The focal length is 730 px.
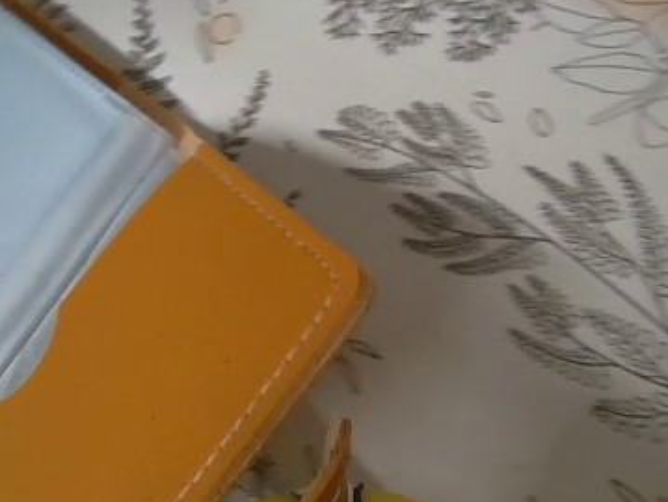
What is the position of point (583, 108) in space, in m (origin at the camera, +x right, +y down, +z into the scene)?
(0.045, -0.026, 0.133)

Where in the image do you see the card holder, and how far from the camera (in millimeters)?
(127, 424), 120 millimeters

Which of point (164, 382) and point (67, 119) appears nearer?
point (164, 382)

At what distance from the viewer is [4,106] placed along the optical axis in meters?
0.157

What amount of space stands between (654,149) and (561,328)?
0.116ft

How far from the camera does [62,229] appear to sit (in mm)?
144

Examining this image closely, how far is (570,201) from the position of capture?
13.0 centimetres

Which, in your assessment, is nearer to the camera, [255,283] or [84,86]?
[255,283]

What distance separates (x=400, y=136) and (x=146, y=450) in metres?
0.074

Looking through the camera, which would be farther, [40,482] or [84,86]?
[84,86]

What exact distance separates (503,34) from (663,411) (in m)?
0.074

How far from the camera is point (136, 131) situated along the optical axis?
0.472 ft

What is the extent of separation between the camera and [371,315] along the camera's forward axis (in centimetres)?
13.6

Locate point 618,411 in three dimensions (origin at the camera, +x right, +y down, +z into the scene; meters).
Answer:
(0.047, 0.027, 0.120)

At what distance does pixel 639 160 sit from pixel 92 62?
0.383ft

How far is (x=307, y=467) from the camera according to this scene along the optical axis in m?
0.133

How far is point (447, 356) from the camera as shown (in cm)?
13.0

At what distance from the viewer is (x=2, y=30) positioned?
161 millimetres
